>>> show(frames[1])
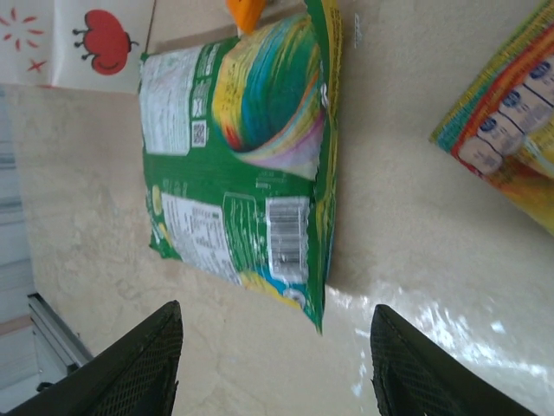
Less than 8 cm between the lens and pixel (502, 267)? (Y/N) N
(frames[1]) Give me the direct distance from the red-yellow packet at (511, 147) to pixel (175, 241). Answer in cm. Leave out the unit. 16.8
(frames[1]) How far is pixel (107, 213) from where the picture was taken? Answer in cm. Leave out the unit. 32.1
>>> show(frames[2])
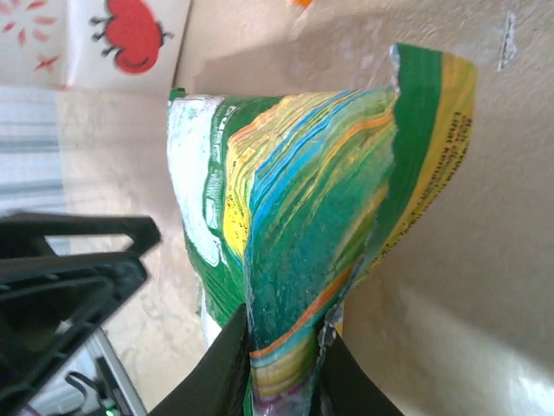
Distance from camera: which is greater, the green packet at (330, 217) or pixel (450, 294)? pixel (450, 294)
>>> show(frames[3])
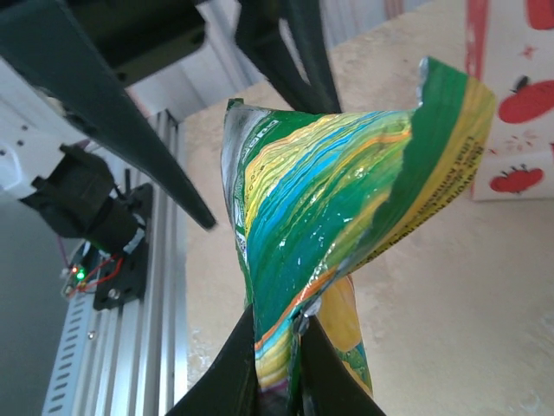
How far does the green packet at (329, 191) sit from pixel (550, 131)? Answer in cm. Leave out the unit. 24.8
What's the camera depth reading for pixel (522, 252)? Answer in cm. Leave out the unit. 27.9
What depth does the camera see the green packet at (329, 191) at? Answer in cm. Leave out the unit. 7.3
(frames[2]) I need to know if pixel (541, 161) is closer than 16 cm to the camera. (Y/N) Y
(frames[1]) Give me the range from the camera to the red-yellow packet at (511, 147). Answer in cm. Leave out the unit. 9.2
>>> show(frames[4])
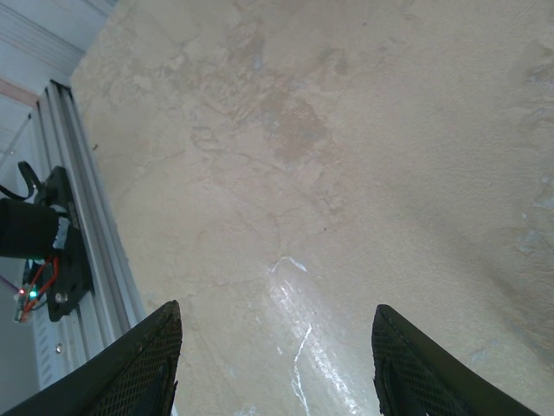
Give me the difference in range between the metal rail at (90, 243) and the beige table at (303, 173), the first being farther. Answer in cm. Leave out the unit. 14.2
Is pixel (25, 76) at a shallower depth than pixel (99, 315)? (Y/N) N
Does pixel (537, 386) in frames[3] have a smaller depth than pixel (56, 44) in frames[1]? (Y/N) N
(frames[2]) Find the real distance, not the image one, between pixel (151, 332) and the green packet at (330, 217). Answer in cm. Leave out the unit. 28.8
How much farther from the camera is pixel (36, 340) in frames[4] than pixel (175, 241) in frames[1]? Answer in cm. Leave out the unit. 18.1
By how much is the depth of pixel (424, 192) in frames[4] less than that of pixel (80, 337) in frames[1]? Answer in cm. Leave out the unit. 26.8
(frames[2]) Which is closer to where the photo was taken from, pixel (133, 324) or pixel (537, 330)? pixel (537, 330)
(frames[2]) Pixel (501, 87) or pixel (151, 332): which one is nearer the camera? pixel (501, 87)
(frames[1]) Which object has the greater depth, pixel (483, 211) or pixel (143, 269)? pixel (143, 269)
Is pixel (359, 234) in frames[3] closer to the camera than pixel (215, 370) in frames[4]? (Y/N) Y
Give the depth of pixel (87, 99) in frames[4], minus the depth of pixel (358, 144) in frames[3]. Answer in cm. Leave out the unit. 39.0
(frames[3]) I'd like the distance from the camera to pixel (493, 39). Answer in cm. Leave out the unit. 19.5
